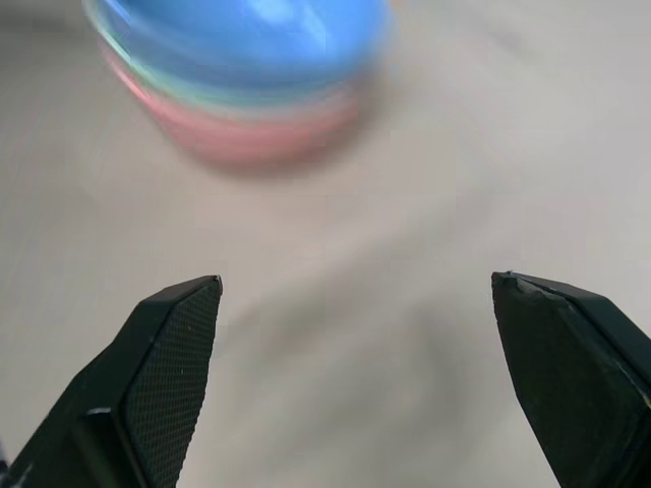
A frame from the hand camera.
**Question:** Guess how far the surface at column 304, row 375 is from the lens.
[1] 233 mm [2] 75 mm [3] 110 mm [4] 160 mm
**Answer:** 4

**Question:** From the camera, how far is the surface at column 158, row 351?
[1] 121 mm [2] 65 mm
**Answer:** 2

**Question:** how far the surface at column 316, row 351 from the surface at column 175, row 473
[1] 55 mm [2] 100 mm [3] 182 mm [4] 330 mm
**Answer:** 2

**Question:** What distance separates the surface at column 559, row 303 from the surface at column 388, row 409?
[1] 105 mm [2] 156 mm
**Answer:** 1

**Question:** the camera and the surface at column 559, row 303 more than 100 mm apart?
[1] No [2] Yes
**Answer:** 1

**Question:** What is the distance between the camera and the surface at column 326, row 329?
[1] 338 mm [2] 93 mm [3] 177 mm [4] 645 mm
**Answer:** 3

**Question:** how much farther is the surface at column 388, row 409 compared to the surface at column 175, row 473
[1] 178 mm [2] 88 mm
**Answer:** 2

